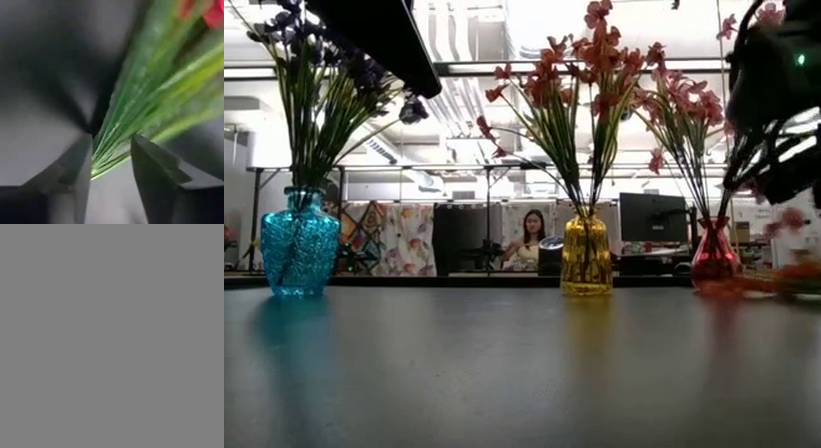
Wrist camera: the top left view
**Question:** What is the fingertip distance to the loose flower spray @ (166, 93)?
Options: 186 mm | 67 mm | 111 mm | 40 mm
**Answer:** 40 mm

